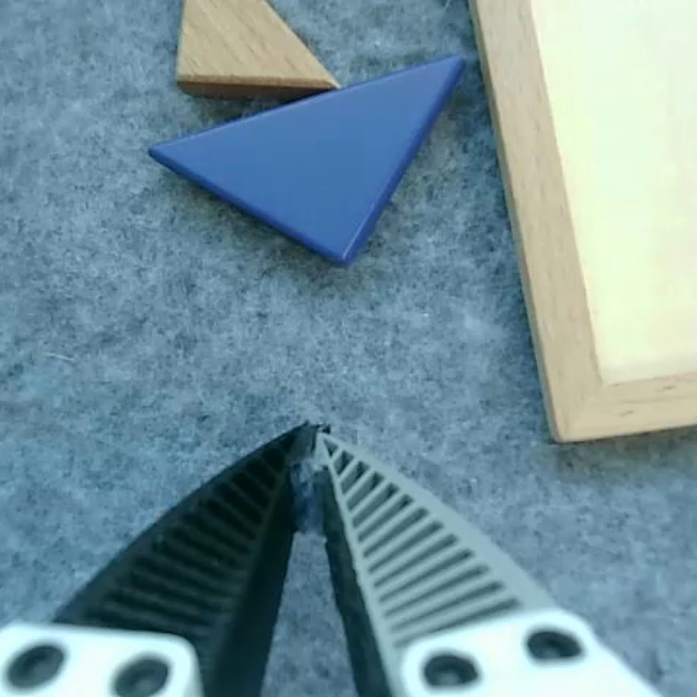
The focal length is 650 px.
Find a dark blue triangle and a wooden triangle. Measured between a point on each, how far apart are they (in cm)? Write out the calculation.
Dark blue triangle: pixel (318, 159), depth ≈ 12.7 cm
Wooden triangle: pixel (240, 50), depth ≈ 13.2 cm
Gap across the image ≈ 2.8 cm
Depth gap = 13.2 - 12.7 = 0.5 cm
Straight-line distance = sqrt(gap across the image^2 + depth gap^2) = sqrt(2.8^2 + 0.5^2) = 2.8 cm
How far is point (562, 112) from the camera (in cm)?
12.8
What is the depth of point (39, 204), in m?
0.143
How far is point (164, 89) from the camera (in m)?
0.141
